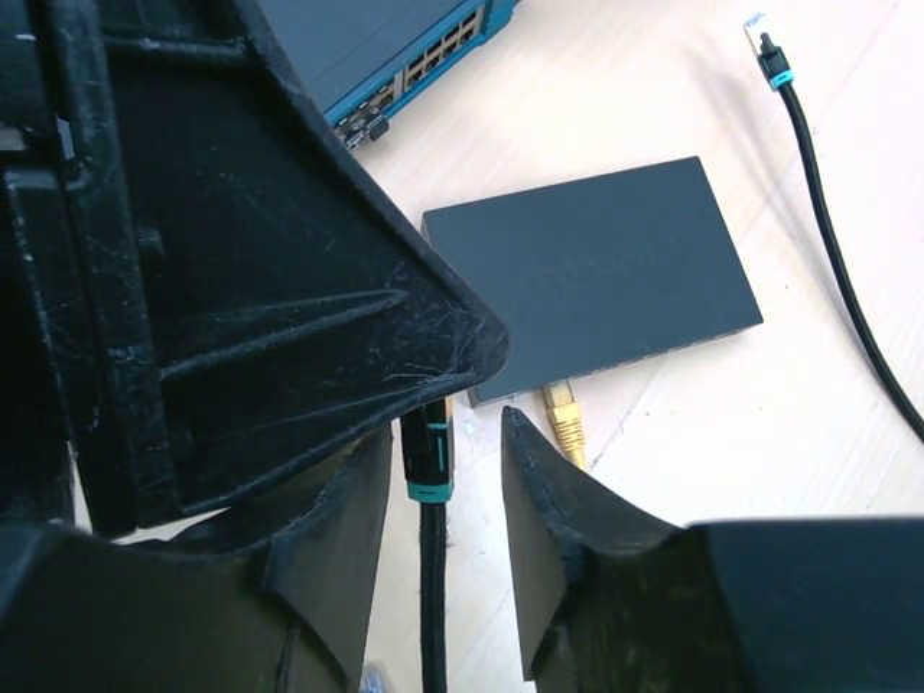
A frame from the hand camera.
gripper tip distance to the yellow plug at (563, 407): 0.14 m
